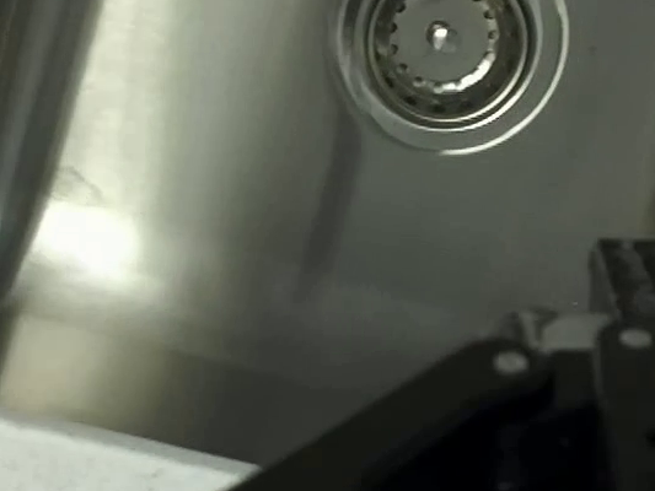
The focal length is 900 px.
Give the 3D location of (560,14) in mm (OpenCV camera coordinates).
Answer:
(116, -116, 434)

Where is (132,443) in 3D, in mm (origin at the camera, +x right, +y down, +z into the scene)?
(-69, 71, 346)

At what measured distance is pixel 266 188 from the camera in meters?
0.459

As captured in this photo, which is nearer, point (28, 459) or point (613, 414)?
point (613, 414)

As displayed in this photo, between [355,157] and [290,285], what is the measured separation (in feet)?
0.241

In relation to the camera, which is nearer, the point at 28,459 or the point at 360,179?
the point at 28,459

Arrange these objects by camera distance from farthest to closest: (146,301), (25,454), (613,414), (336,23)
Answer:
(146,301) > (336,23) > (25,454) > (613,414)

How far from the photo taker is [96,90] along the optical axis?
43.8cm

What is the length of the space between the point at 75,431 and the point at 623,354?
26.4 centimetres

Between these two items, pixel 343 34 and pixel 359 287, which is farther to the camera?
pixel 359 287

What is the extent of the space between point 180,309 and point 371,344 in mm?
98

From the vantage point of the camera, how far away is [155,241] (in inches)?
18.27

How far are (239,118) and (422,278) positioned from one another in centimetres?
12.5

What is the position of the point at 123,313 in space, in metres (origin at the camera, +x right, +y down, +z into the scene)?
(-0.098, 0.033, 0.464)

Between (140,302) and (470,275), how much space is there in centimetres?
16.7

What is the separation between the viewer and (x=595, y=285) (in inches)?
6.05

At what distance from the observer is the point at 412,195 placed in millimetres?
464

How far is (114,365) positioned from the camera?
0.421 meters

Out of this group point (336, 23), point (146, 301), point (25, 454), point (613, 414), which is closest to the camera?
point (613, 414)

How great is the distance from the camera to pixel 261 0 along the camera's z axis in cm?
42.7

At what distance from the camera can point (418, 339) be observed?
1.572 ft

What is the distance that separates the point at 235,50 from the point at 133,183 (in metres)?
0.082

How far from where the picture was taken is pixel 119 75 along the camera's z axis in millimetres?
437
